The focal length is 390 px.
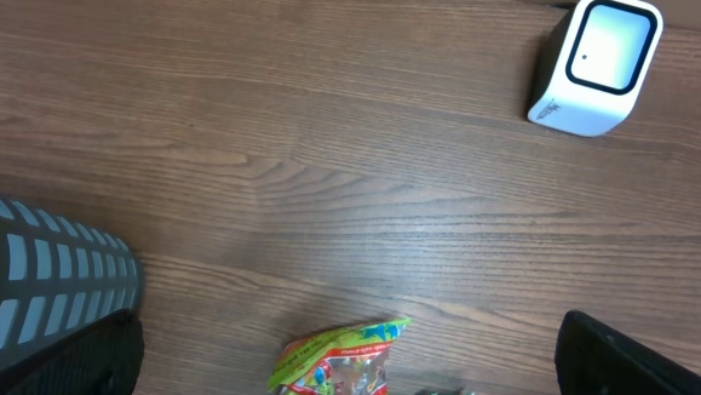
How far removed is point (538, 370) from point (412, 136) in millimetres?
283

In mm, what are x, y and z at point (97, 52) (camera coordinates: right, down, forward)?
(-300, -171, 455)

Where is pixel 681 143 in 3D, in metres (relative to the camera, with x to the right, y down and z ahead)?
(0.390, -0.064, 0.465)

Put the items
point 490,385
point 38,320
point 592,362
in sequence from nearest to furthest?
point 592,362 → point 38,320 → point 490,385

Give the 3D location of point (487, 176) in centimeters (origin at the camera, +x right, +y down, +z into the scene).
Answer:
(15.5, -2.4, 44.7)

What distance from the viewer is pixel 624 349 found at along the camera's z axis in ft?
0.245

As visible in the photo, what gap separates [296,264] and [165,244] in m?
0.143

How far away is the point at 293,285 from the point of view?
0.416 meters

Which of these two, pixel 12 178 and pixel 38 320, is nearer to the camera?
pixel 38 320

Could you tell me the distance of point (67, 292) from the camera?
9.85 inches

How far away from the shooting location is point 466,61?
0.473 m

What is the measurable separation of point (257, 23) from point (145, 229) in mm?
273

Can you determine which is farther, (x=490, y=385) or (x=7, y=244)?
(x=490, y=385)

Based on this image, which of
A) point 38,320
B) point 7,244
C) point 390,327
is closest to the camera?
point 7,244

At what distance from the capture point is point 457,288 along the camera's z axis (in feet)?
1.388

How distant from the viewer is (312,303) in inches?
16.28

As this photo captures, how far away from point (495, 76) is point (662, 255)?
0.273m

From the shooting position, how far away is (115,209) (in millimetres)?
423

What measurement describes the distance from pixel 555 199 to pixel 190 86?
43.7cm

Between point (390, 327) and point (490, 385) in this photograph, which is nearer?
point (390, 327)

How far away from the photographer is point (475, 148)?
17.83 inches

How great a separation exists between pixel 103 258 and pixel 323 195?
0.709 feet

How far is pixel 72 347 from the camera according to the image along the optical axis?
0.070 metres
